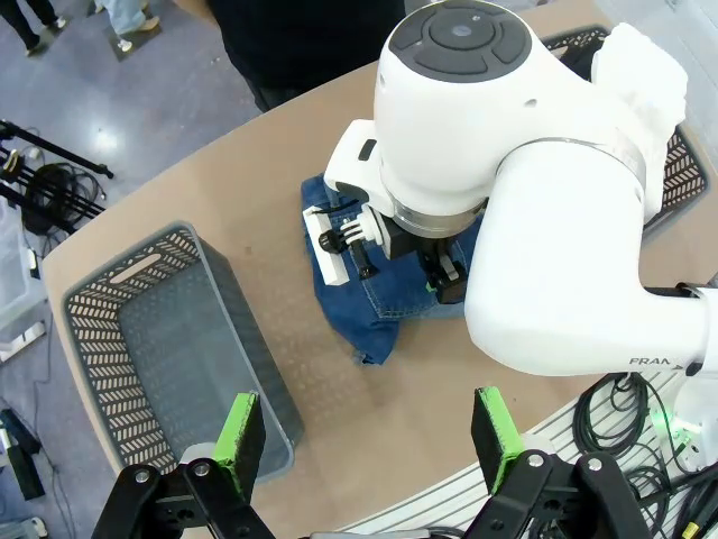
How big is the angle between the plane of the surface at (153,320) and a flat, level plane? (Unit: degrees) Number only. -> 1
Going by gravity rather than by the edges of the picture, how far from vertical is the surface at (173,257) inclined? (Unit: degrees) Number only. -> 3
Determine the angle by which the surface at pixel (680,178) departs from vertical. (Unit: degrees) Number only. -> 1
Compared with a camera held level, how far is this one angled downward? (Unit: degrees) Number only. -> 81
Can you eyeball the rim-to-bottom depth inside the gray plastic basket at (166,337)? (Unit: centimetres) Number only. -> 12
